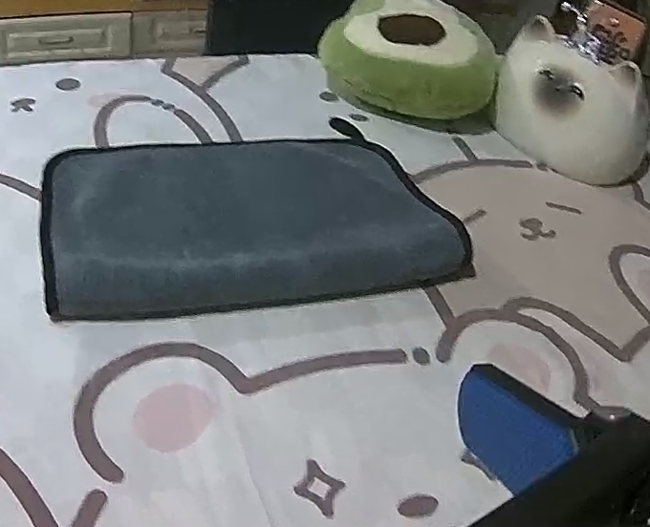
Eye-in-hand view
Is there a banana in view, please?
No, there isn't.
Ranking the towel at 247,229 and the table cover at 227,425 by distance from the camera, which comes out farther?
towel
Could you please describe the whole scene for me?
A grey cloth with a black border lies folded on a surface covered with a pale sheet printed with cartoon animal faces. Behind it sit a green avocado-shaped plush and a white cat-shaped object, with some drawers further back. Part of a gripper with a blue pad shows at the lower right.
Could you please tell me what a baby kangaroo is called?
A joey
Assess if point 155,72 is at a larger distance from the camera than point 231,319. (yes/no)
yes
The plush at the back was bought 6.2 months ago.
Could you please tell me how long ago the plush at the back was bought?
6.2 months ago
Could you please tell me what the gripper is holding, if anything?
The visible part of the gripper doesn't appear to be holding anything.
